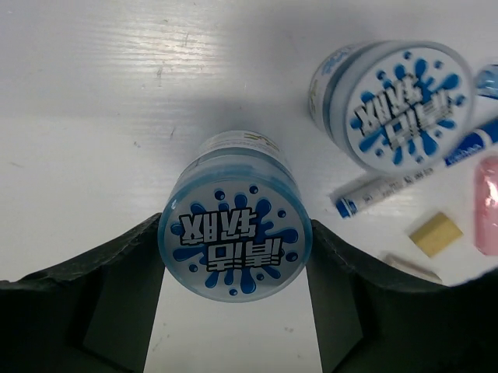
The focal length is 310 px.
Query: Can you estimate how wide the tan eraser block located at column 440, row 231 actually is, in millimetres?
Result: 32 mm
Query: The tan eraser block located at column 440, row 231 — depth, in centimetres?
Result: Somewhere near 23.8 cm.
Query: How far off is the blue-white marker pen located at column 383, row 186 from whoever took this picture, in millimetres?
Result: 219 mm from the camera.
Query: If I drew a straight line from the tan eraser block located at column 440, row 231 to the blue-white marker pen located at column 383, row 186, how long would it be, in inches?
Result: That's roughly 2.6 in.
